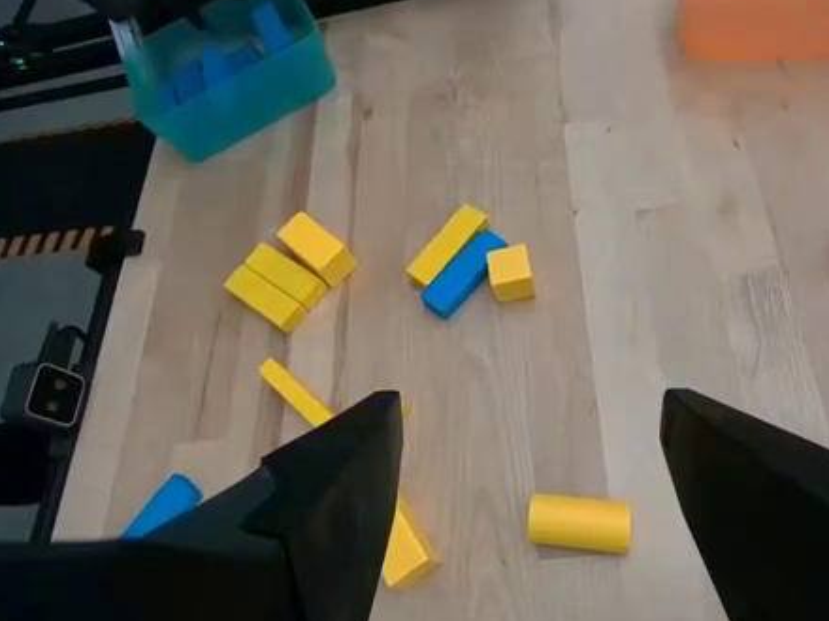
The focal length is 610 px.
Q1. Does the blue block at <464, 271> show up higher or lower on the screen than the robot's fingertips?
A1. In the photo, the blue block at <464, 271> appears higher than the robot's fingertips.

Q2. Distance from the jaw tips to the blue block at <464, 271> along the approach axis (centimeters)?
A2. I'd say 35.2 cm.

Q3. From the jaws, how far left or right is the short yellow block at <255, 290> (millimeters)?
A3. 194 mm to the left, approximately.

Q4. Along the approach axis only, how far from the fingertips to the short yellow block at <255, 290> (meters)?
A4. Something like 0.378 m.

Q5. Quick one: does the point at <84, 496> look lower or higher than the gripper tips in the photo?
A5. In the photo, the point at <84, 496> appears lower than the gripper tips.

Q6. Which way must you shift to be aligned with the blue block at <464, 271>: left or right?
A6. Looks like left.

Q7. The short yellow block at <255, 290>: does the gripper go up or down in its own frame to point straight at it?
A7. It's down in the gripper's frame.

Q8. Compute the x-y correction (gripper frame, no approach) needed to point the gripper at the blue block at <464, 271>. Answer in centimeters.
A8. Shift 2.1 cm to the left and 8.0 cm down.

